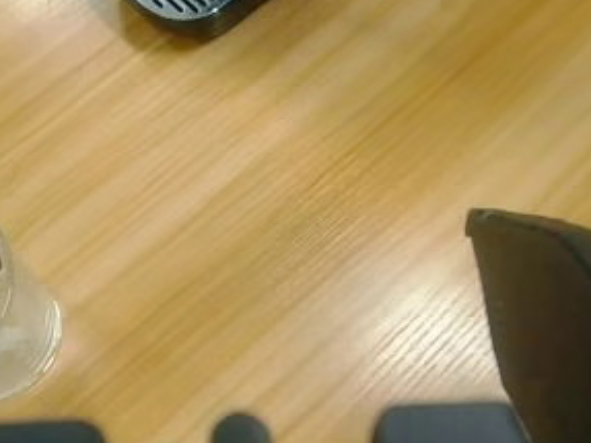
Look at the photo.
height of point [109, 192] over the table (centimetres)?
It's 0.0 centimeters up.
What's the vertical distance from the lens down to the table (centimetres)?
It's 29.9 centimeters up.
